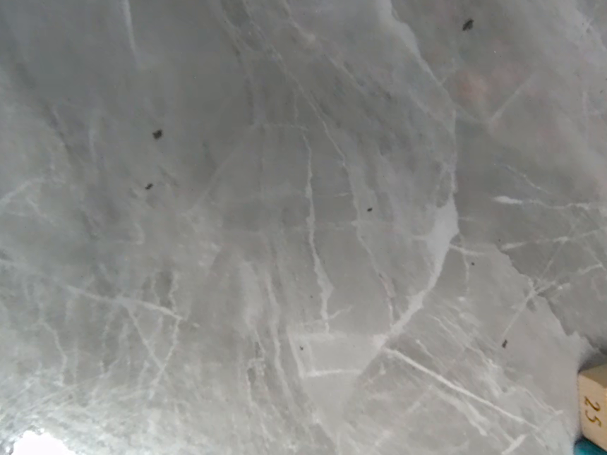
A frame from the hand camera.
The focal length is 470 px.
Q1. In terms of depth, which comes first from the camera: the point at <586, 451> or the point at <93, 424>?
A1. the point at <93, 424>

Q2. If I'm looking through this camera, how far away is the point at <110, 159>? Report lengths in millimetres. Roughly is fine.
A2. roughly 138 millimeters

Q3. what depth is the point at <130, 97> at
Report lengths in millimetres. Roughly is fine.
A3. roughly 137 millimeters

